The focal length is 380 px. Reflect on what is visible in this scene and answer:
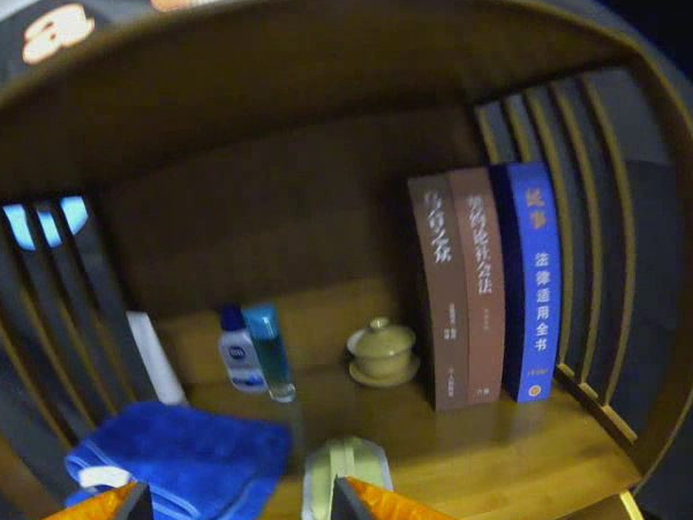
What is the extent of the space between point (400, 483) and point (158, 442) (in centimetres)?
22.0

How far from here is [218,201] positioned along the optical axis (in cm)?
44.8

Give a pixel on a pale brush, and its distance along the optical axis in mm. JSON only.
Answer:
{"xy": [334, 464], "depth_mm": 245}

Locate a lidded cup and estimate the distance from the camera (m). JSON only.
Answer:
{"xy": [381, 351], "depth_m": 0.406}

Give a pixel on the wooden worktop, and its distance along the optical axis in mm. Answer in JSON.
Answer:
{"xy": [510, 456], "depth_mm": 273}

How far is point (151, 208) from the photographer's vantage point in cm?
43.9

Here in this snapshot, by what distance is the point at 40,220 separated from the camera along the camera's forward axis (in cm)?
31.9

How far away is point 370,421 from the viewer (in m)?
0.364

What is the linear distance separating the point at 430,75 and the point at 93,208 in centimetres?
44.1

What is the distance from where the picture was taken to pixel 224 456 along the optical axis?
0.253m

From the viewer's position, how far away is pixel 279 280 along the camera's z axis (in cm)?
47.6

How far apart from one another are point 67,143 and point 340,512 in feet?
1.051

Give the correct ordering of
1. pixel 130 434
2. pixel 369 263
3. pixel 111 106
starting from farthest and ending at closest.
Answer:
1. pixel 369 263
2. pixel 130 434
3. pixel 111 106

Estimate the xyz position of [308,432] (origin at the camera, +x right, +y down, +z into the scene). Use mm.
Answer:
(-33, 205, 356)

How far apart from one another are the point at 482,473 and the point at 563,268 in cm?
22.8

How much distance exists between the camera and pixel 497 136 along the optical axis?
426 mm

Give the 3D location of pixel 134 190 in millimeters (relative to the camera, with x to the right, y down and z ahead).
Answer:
(-265, -116, 432)

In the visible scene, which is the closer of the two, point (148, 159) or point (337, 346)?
point (148, 159)

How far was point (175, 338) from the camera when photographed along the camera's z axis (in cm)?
47.8

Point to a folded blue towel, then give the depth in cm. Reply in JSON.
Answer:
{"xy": [187, 468], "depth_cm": 23.3}

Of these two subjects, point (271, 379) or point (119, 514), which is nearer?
point (119, 514)
